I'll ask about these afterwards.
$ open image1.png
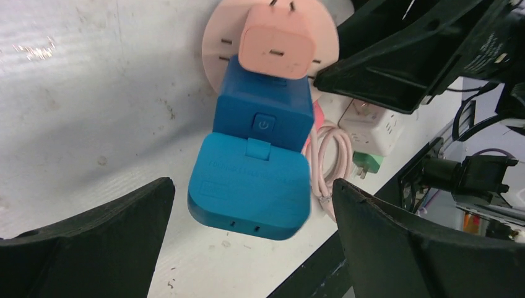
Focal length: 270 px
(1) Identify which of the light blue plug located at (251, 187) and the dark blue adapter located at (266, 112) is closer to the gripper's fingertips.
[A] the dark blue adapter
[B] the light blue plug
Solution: [B] the light blue plug
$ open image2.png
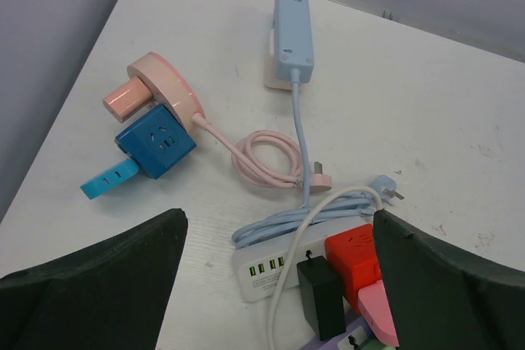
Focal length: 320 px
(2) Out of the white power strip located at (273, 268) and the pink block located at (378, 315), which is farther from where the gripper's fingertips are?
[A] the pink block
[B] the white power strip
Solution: [B] the white power strip
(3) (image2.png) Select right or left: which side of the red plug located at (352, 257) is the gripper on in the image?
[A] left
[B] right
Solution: [A] left
